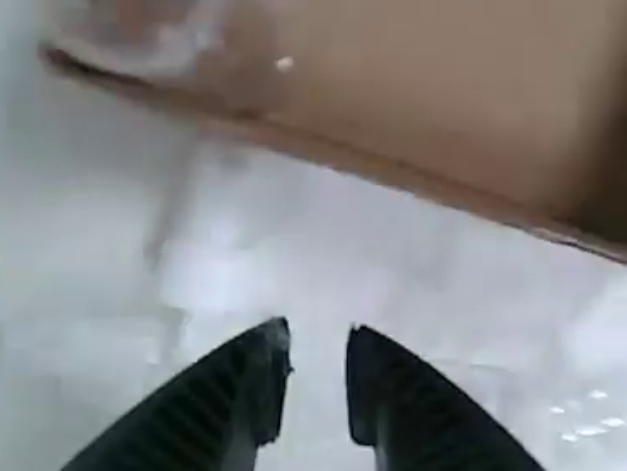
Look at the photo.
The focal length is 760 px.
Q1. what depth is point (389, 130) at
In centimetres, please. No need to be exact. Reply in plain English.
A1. In this image, the depth of point (389, 130) is roughly 20 centimetres.

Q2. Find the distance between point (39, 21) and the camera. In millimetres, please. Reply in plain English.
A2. Looking through the camera, point (39, 21) is about 218 millimetres away.

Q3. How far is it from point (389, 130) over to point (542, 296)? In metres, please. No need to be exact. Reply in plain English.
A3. The actual distance between point (389, 130) and point (542, 296) is close to 0.06 metres.

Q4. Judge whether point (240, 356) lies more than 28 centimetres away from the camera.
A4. No

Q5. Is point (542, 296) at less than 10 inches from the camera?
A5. Yes

